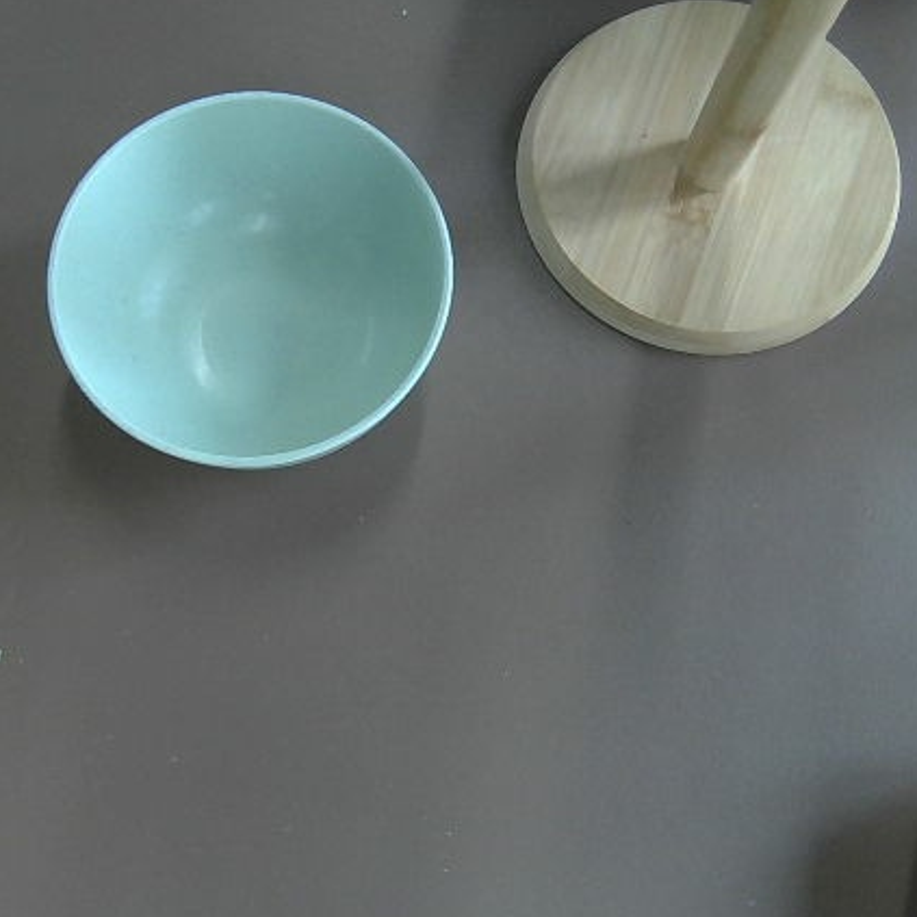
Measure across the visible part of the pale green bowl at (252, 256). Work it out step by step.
True size ≈ 13.3 cm
Edge pixels: (48, 280), (451, 280)
Size in pixels = 451 - 48 = 403 px
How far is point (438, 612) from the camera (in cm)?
36.5
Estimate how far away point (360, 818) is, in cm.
34.9
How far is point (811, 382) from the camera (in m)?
0.384
